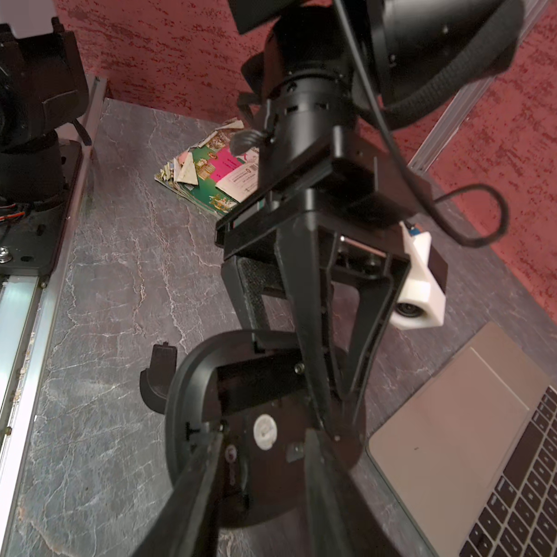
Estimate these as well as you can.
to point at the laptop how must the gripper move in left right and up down Right: 22.8 centimeters, down: 20.2 centimeters
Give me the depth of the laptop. 29.5 centimeters
